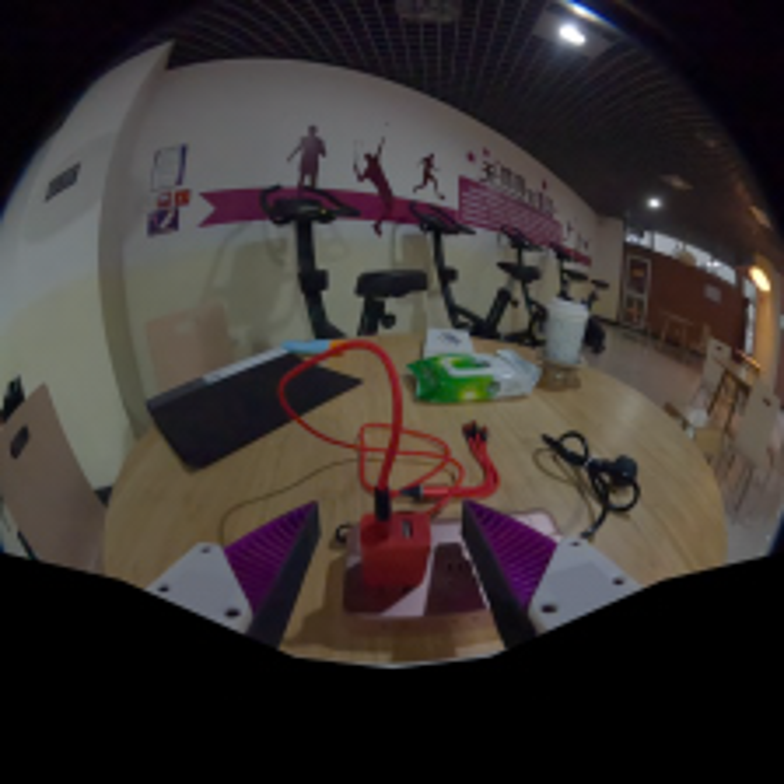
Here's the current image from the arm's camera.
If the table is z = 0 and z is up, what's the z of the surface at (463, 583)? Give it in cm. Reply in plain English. Relative to the table, the height of the surface at (463, 583) is 2.9 cm.
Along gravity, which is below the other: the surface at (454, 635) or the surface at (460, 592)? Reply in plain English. Of the surface at (454, 635) and the surface at (460, 592), the surface at (454, 635) is lower.
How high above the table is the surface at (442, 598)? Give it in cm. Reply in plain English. The surface at (442, 598) is 2.9 cm above the table.
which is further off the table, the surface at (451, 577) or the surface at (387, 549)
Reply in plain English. The one that's higher is the surface at (387, 549).
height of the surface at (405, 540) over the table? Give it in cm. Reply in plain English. Relative to the table, the height of the surface at (405, 540) is 7.8 cm.
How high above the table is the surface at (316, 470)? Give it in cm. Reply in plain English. Measured up from the table, the surface at (316, 470) is at 0.0 cm.
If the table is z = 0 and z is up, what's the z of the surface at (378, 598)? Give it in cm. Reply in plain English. Relative to the table, the height of the surface at (378, 598) is 2.9 cm.
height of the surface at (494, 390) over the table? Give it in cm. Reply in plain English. Relative to the table, the height of the surface at (494, 390) is 2.1 cm.
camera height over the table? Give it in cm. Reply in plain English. The camera is 20.6 cm above the table.
